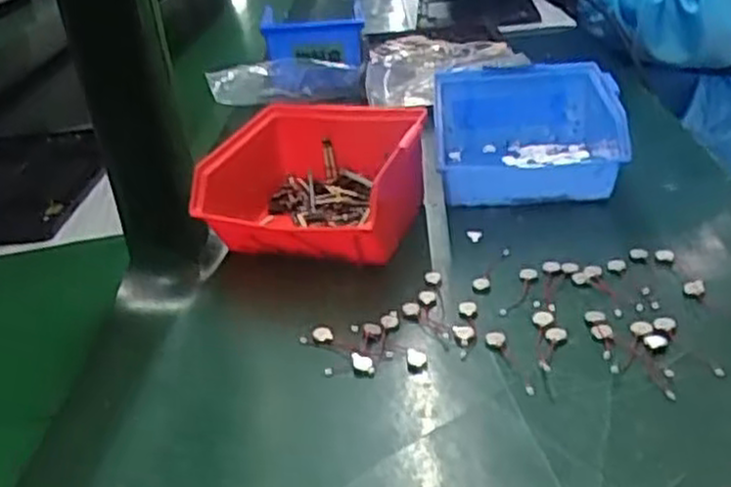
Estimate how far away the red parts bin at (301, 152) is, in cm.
51.9
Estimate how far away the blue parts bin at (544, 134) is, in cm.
55.4
